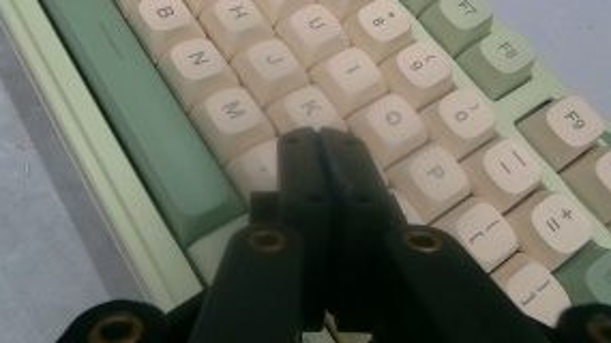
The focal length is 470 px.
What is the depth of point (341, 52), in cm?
13.8
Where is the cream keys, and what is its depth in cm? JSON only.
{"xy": [286, 58], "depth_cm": 13.5}
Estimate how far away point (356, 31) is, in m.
0.143
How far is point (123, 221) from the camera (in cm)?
11.5
